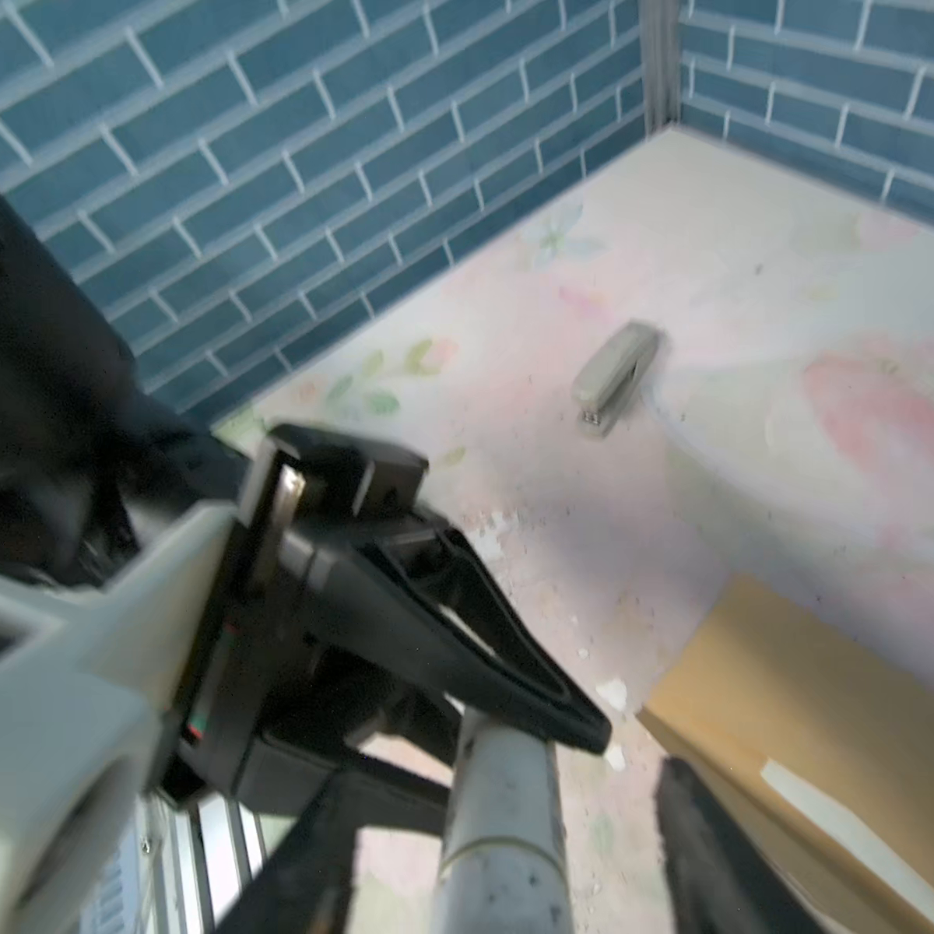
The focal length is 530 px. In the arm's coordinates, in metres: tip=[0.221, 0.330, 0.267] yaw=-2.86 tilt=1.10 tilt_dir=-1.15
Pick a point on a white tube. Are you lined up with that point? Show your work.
White tube: at (502, 870)
Going straight down, the gripper lands at: (508, 797)
Gap right in the image ≈ 0.001 m
Gap up in the image ≈ -0.011 m
Image right, in the arm's axes = (cos(yaw), sin(yaw)) = (cos(-2.86), sin(-2.86)) = (-0.961, -0.278)
Image up, in the arm's axes = (-sin(yaw), cos(yaw)) = (0.278, -0.961)
Move = gap right * image right + gap up * image up = 0.001 * (-0.961, -0.278) + (-0.011) * (0.278, -0.961) = (-0.004, 0.010) m
New position = tip + move = (0.221, 0.330) + (-0.004, 0.010) = (0.217, 0.340) m
Distance to move = sqrt((-0.004)^2 + 0.010^2) = 0.011 m
Lined up (within 0.02 m)? 0.011 < 0.02, so yes
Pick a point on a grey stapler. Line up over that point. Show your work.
Grey stapler: at (606, 384)
Going straight down, the gripper lands at: (508, 797)
Gap right in the image ≈ 0.035 m
Gap up in the image ≈ 0.297 m
Image right, in the arm's axes = (cos(yaw), sin(yaw)) = (cos(-2.86), sin(-2.86)) = (-0.961, -0.278)
Image up, in the arm's axes = (-sin(yaw), cos(yaw)) = (0.278, -0.961)
Move = gap right * image right + gap up * image up = 0.035 * (-0.961, -0.278) + 0.297 * (0.278, -0.961) = (0.049, -0.295) m
New position = tip + move = (0.221, 0.330) + (0.049, -0.295) = (0.270, 0.035) m
Distance to move = sqrt(0.049^2 + (-0.295)^2) = 0.299 m
Already lined up (within 0.02 m)? 0.299 >= 0.02, so no
